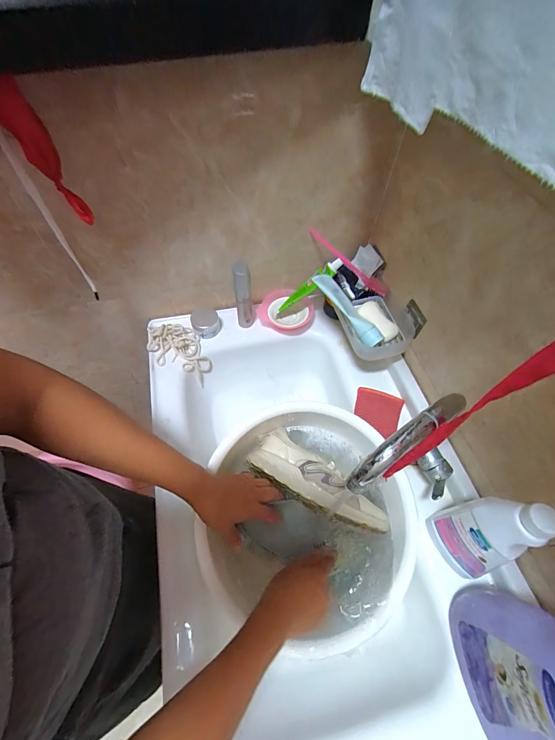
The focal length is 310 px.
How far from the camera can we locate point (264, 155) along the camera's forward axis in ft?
1.621

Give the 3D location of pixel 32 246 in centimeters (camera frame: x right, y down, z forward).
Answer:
(-40.1, -20.1, 51.3)

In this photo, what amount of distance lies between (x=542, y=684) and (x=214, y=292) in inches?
28.03

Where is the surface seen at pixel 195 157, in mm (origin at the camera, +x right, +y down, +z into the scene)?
(-119, -311, 460)

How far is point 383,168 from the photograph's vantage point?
52.0 centimetres

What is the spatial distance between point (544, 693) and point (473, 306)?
16.25 inches

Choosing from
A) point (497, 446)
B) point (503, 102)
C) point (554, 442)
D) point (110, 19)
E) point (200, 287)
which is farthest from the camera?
point (200, 287)

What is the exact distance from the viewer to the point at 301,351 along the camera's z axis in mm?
730

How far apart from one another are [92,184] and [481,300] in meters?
0.569

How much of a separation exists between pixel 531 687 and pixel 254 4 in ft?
2.469

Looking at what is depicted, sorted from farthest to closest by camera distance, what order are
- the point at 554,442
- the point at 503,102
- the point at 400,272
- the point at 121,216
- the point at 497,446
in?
the point at 400,272
the point at 121,216
the point at 497,446
the point at 554,442
the point at 503,102

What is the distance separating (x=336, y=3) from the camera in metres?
0.421

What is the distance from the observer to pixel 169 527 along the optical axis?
1.528ft

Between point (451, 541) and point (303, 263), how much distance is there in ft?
1.836

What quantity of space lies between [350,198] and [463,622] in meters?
0.654

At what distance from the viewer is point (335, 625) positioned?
1.491ft

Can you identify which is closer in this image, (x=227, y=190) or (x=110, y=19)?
(x=110, y=19)

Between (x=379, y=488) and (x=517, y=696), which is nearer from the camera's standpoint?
(x=517, y=696)

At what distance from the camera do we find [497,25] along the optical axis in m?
0.199

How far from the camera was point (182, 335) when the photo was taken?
0.672 metres

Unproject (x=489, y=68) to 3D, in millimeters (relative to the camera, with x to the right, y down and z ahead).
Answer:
(140, -200, 209)

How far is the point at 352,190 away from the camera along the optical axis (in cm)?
54.4

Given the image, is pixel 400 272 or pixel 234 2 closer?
pixel 234 2
